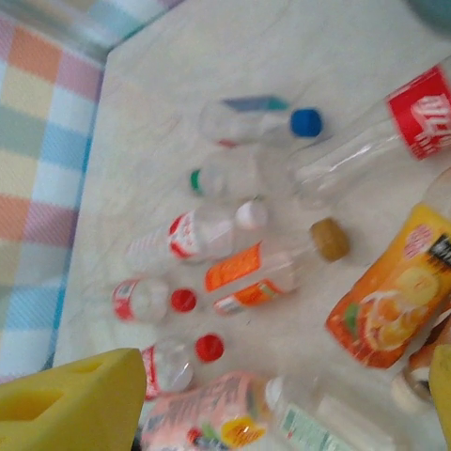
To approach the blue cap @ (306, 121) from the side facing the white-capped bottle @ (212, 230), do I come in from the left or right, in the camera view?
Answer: left
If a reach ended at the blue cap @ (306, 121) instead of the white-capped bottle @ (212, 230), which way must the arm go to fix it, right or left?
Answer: left
